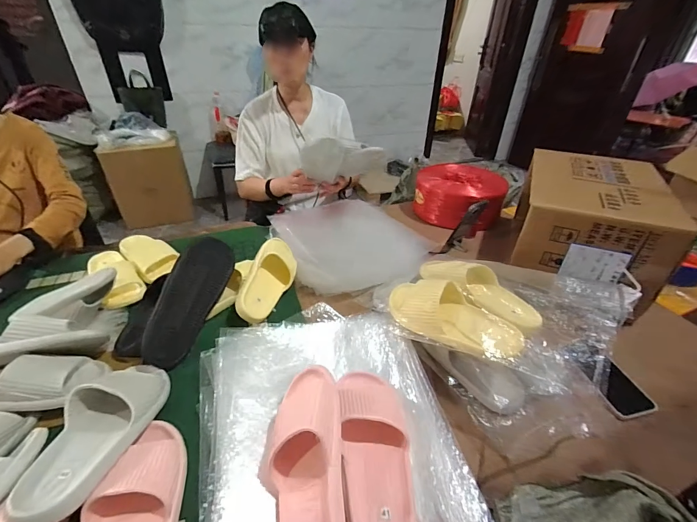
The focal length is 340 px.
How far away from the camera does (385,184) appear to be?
2.615m

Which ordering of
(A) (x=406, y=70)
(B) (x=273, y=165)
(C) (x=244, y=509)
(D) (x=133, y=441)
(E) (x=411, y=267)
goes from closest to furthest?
(C) (x=244, y=509), (D) (x=133, y=441), (E) (x=411, y=267), (B) (x=273, y=165), (A) (x=406, y=70)

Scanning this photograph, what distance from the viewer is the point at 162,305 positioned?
0.641 meters

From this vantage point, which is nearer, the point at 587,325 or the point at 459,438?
the point at 587,325

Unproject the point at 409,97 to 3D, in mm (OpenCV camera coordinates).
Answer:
(443, -1189, 2477)

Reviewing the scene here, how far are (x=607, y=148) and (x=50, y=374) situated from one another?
2.741m

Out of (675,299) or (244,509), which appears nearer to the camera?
(244,509)

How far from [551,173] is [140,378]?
0.937 metres

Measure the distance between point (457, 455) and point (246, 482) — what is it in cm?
28.9

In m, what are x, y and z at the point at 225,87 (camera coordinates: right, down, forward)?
(-0.765, -1.080, 2.132)

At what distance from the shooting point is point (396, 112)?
8.325 ft

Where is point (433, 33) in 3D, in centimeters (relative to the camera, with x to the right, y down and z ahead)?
(55.6, -149.0, 224.1)

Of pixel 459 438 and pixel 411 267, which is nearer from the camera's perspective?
pixel 459 438

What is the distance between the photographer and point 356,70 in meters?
2.386

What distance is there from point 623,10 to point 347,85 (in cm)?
168.6

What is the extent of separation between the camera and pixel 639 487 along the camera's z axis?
47.0 centimetres

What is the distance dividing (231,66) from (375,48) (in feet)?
3.129

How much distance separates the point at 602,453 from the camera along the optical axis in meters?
0.543

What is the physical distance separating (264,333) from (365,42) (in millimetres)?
2325

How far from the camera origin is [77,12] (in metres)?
1.700

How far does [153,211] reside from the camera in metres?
2.107

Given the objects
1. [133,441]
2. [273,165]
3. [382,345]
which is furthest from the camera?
[273,165]

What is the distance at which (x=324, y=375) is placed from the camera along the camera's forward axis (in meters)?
0.499
